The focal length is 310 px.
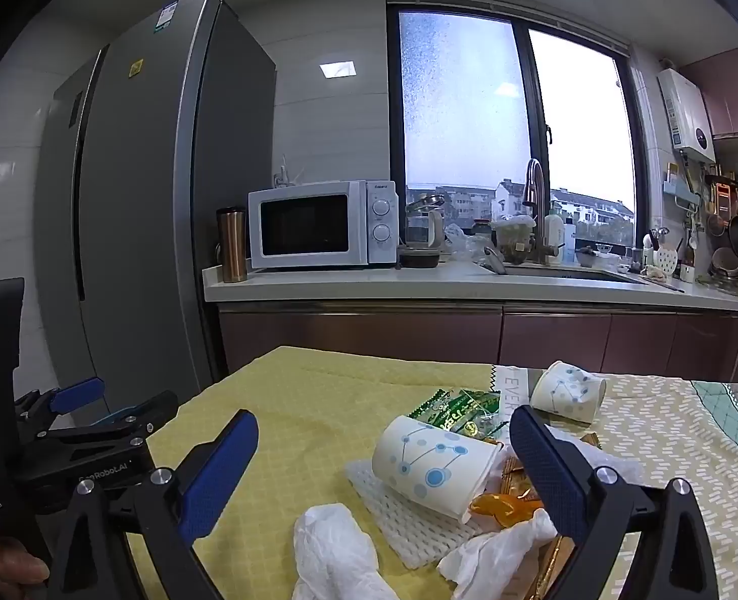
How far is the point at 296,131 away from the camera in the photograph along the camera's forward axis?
1.154m

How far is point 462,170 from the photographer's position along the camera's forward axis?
4.148 feet

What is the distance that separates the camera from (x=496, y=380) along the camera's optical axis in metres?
0.373

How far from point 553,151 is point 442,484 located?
1596 mm

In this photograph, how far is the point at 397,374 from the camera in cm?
41.4

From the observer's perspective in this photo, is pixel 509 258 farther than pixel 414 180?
No

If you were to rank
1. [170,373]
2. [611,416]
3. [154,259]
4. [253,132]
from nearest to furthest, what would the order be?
1. [611,416]
2. [154,259]
3. [170,373]
4. [253,132]

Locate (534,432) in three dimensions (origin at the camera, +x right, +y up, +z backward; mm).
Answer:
(53, -42, -83)

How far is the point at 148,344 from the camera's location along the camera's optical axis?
687mm

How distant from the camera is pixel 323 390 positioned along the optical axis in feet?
1.253

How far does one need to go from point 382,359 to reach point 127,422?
1.231 ft

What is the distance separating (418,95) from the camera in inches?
46.97

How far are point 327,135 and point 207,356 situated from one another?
95.8 cm

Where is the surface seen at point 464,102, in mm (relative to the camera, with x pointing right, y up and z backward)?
(429, 931, -1182)

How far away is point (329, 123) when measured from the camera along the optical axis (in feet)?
3.741

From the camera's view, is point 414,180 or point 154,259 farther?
point 414,180

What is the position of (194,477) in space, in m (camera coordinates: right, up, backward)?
(-0.046, -0.045, -0.062)

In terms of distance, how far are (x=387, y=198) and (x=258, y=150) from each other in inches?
22.93

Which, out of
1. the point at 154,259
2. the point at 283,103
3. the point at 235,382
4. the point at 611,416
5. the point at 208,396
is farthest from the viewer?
the point at 283,103

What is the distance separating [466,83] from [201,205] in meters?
1.260

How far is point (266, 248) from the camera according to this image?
3.003 feet

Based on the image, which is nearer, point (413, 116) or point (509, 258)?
point (509, 258)

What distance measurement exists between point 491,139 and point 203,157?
1.185 metres
